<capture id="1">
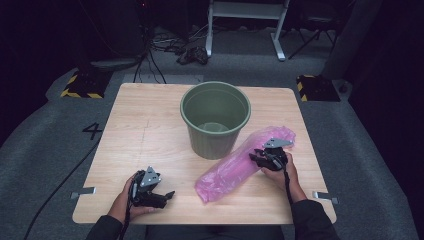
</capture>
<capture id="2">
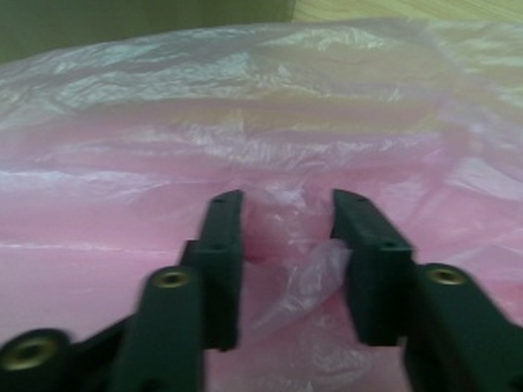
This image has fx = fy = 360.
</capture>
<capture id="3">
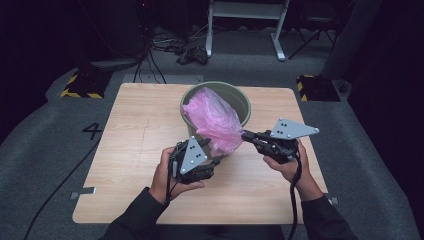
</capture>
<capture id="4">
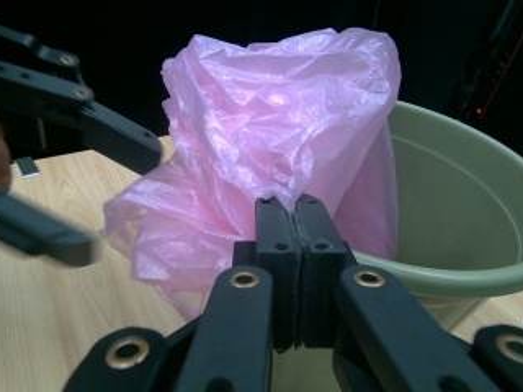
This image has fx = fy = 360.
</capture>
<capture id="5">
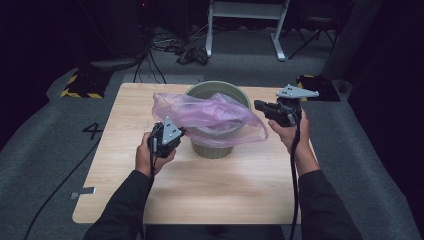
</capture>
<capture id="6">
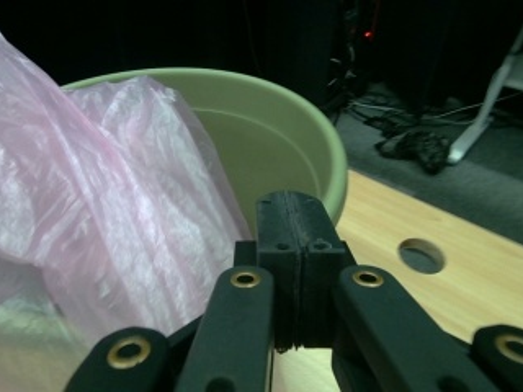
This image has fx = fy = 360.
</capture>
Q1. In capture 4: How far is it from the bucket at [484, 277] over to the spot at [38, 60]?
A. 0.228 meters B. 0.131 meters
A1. A. 0.228 meters

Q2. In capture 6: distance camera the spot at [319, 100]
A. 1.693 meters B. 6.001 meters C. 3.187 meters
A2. A. 1.693 meters

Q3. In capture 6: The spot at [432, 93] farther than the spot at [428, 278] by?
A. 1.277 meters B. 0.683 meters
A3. A. 1.277 meters

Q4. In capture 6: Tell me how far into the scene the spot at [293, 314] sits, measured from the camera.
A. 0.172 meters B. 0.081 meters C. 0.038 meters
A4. B. 0.081 meters

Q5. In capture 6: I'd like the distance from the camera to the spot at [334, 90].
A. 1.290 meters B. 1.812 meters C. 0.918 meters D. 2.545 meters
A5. B. 1.812 meters

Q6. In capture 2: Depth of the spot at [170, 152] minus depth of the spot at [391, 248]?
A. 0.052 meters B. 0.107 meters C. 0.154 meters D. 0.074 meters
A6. A. 0.052 meters

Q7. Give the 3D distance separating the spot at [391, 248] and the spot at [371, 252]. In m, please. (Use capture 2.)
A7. 0.004 meters

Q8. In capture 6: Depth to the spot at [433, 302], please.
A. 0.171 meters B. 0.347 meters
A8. B. 0.347 meters

